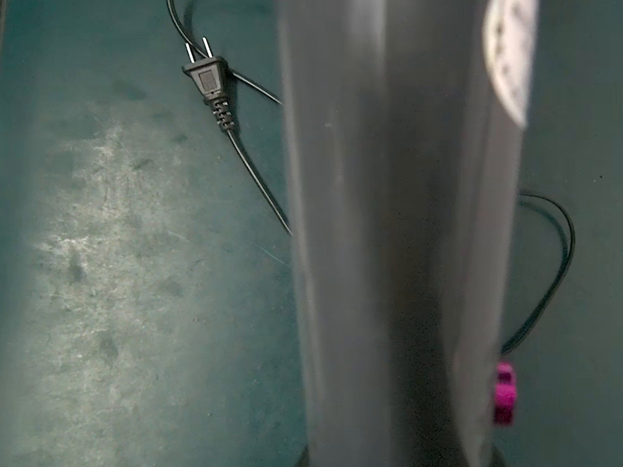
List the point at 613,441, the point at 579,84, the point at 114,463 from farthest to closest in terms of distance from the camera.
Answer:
the point at 579,84, the point at 613,441, the point at 114,463

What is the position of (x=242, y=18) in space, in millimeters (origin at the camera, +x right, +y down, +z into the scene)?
(-50, -160, 319)

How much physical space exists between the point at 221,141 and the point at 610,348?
38.1cm

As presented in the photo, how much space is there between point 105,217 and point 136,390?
0.358ft

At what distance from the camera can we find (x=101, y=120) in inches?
11.78

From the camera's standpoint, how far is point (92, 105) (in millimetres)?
300

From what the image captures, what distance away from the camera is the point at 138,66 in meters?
0.307

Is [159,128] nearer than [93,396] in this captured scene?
No

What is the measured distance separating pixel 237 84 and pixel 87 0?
112 millimetres

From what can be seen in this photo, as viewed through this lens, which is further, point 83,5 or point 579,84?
point 579,84

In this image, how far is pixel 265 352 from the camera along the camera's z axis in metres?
0.283

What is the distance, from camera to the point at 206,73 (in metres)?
0.298

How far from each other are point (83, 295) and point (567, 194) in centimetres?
39.7

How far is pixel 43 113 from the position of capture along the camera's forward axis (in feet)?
0.975

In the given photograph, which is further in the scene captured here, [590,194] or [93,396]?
[590,194]

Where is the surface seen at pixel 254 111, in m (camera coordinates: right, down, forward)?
(-0.040, -0.089, 0.309)

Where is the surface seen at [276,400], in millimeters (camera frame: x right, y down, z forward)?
(-22, 111, 279)

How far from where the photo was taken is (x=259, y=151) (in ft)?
0.998

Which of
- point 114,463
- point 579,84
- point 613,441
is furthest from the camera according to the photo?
point 579,84

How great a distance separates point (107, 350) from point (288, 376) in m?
0.116

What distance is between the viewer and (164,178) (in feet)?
0.972

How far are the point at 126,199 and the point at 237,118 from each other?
9.3 centimetres

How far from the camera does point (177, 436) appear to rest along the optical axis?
0.272 m
